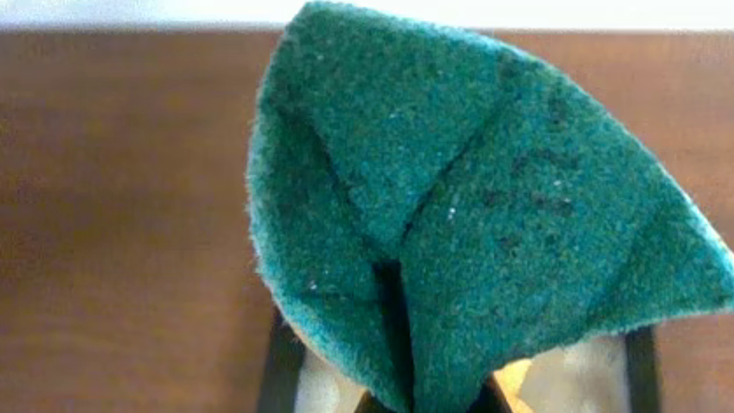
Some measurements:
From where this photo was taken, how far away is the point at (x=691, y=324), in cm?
29.3cm.

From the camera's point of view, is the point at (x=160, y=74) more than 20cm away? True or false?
True.

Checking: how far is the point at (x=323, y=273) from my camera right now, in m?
0.076m.

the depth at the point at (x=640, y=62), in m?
0.373m.

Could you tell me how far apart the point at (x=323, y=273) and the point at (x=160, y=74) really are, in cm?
42.6cm.

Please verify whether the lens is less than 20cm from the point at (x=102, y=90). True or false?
False.

